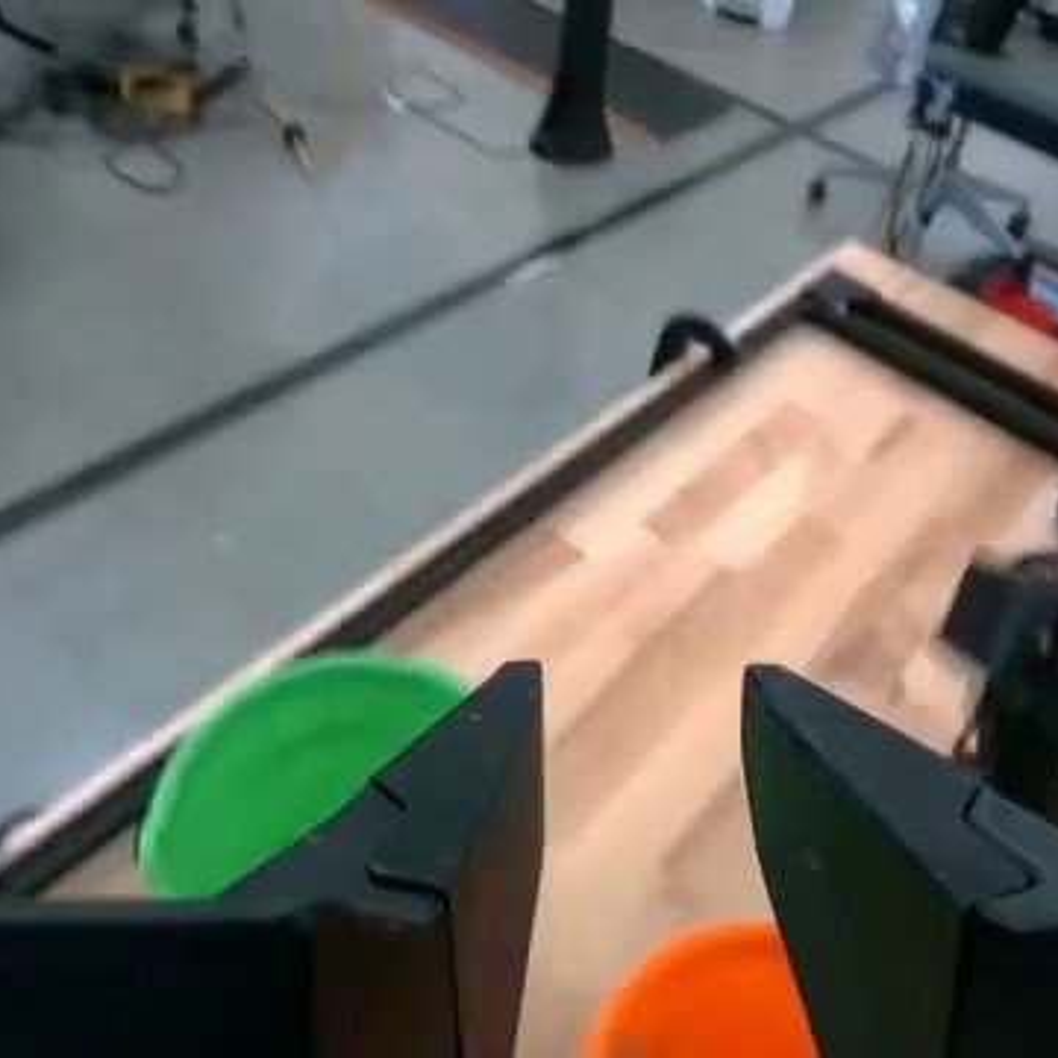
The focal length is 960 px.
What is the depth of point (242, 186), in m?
2.573
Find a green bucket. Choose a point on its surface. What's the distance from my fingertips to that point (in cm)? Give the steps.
Where the fingertips would meet: pixel (648, 705), depth: about 11.0 cm
Green bucket: pixel (307, 733), depth: about 47.3 cm
Ahead = object depth - fingertip depth = 47.3 - 11.0 = 36.3 cm
Right of the fingertips: about -13.6 cm
Down from the fingertips: about 7.8 cm
Total distance = sqrt(ahead^2 + right^2 + down^2) = sqrt(36.3^2 + (-13.6)^2 + 7.8^2) = 39.5 cm
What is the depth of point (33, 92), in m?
2.725
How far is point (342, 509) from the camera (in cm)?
182.8
